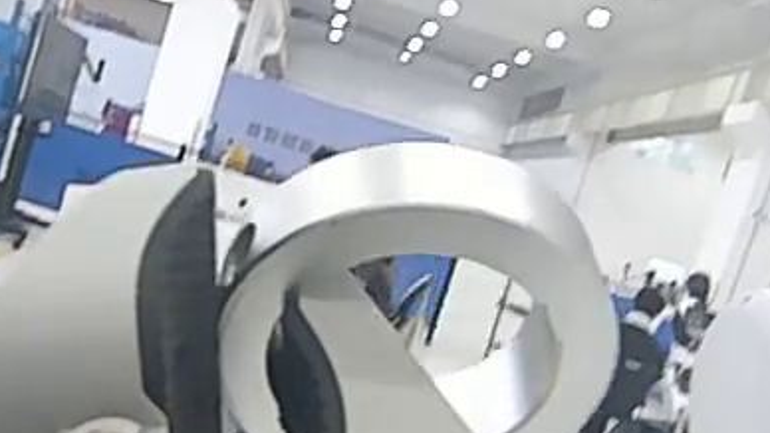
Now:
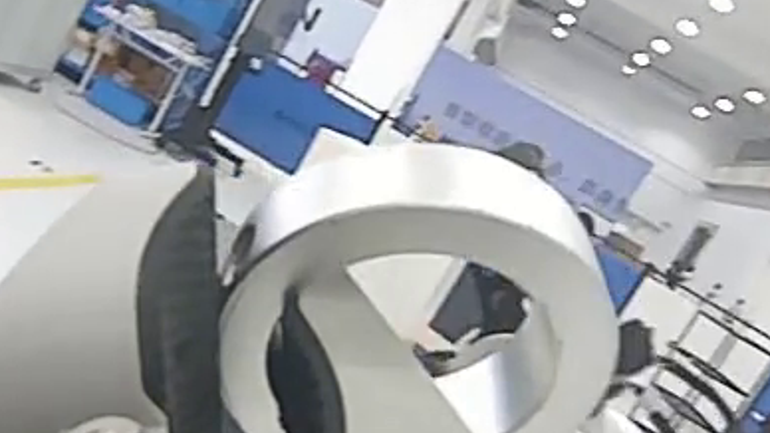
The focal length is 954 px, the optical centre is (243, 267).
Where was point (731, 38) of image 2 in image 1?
[489, 9]
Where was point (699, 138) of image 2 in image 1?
[484, 105]
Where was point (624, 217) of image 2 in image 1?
hidden
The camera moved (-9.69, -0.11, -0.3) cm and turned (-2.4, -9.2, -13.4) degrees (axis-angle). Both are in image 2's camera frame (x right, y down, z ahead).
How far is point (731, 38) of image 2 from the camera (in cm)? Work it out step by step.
In image 1: (489, 9)
Lens distortion: small
With the camera's turn undone = (489, 9) rotated by (2.4, 9.2, 13.4) degrees = (727, 36)
Disparity in x = 727 - 731 = -4 px, too small to triangulate
Depth by eye ~ 753.2 cm
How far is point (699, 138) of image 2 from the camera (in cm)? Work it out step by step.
In image 1: (484, 105)
Lens distortion: small
With the camera's turn undone = (484, 105) rotated by (2.4, 9.2, 13.4) degrees = (695, 136)
Disparity in x = 695 - 699 = -4 px, too small to triangulate
Depth by eye ~ 796.3 cm
